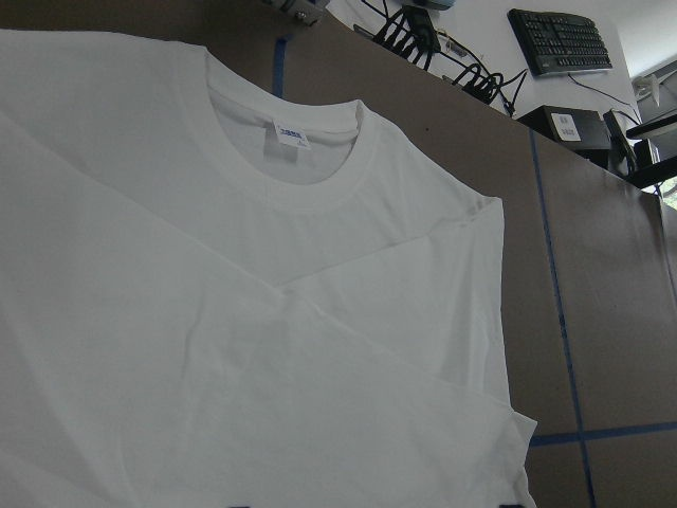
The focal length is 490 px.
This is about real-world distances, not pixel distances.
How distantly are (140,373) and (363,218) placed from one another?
0.23 metres

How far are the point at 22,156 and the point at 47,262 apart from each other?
2.51 inches

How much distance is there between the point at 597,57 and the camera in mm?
1201

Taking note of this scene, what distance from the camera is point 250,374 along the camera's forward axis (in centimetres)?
32.6

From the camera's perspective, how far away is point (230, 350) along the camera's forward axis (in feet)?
1.06

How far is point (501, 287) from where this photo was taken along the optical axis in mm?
537

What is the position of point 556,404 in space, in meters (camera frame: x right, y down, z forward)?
(0.239, 0.163, 0.540)

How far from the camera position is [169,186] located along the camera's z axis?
329mm

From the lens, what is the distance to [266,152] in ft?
1.27

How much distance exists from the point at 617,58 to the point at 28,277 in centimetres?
155.5

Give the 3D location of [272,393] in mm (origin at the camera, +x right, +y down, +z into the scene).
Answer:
(-45, 92, 333)

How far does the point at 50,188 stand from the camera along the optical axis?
0.927 ft

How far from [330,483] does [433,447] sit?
0.10m

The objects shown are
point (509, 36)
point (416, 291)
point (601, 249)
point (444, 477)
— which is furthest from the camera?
point (509, 36)

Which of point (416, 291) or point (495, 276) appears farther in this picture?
point (495, 276)

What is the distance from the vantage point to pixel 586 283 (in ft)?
2.17

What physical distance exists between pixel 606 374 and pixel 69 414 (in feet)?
2.01

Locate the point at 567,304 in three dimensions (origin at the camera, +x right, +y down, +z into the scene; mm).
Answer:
(285, 59, 614)

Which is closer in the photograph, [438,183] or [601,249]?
[438,183]

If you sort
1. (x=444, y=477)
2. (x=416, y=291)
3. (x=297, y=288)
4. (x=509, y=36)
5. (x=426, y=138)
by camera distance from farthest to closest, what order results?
(x=509, y=36) → (x=426, y=138) → (x=416, y=291) → (x=444, y=477) → (x=297, y=288)

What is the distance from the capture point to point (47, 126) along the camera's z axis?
0.29m

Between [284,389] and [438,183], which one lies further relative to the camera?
[438,183]

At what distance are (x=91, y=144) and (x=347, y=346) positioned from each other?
0.741 feet
